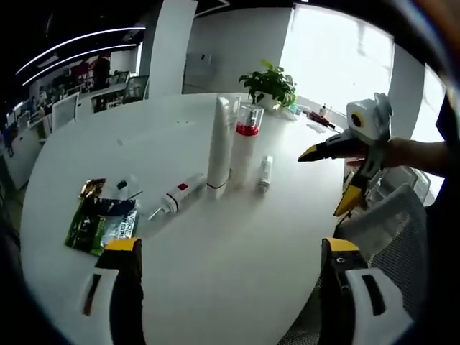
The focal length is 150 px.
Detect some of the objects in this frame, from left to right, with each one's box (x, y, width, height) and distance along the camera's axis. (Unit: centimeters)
gray mesh chair: [116, 71, 13, 12]; 221.1 cm
gray mesh chair: [123, 75, 26, 29]; 153.4 cm
white squeeze tube: [148, 173, 58, 48]; 22.6 cm
white squeeze tube: [207, 96, 33, 103]; 18.2 cm
clear bottle with red band: [230, 104, 34, 83]; 23.9 cm
green potted plant: [239, 60, 57, 51]; 83.5 cm
small white tube: [257, 155, 16, 38]; 30.3 cm

